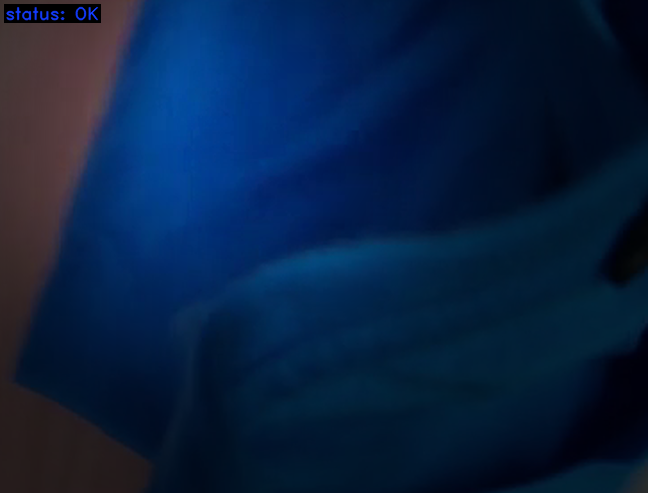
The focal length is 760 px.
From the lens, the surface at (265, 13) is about 26.5 centimeters away.
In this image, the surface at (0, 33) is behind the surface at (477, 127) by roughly 11.0 centimeters.
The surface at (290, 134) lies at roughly 25.6 centimeters from the camera.
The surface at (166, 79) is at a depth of 27.4 centimeters.
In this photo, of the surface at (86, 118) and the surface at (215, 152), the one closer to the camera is the surface at (215, 152).
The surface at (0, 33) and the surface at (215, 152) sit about 16.0 centimeters from each other.
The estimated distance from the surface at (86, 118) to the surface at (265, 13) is 9.9 centimeters.
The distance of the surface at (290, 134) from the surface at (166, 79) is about 5.6 centimeters.
